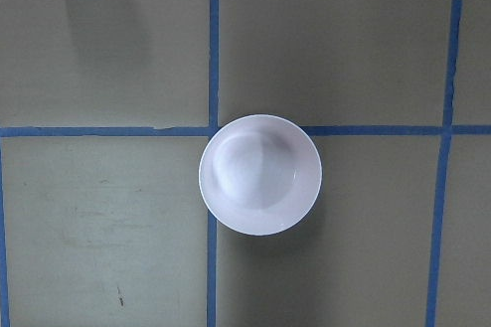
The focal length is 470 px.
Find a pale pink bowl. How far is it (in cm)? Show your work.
Location: (260, 175)
Edge pixels: (216, 218), (304, 131)
Span in pixels = √((304 − 216)² + (218 − 131)²) = 124 px
Physical span ≈ 11.9 cm
Distance = focal length × physical span / span in pixels = 470 × 11.9 / 124 = 45.1 cm
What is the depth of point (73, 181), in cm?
51.2
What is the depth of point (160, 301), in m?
0.53
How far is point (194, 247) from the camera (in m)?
0.52
